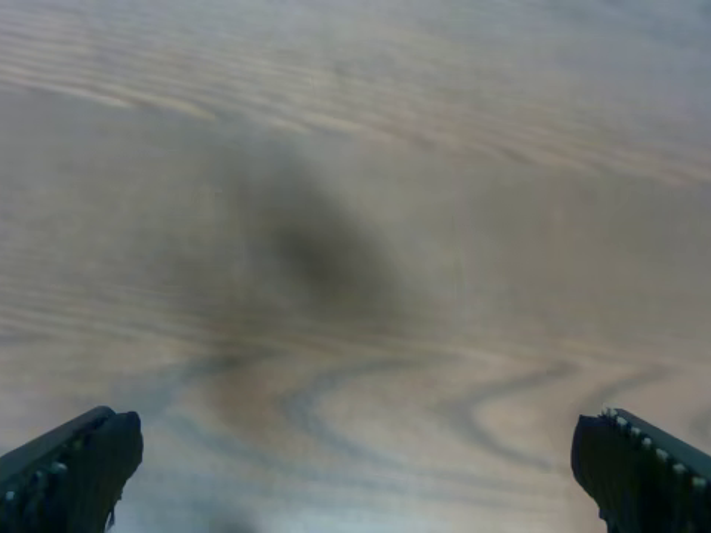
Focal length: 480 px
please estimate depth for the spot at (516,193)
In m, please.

~0.408 m

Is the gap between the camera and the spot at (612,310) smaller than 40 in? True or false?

true

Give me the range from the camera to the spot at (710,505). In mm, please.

~64 mm

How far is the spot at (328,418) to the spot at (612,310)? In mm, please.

~243 mm

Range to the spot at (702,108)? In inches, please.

~19.6 in

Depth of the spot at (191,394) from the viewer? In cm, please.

~30.1 cm

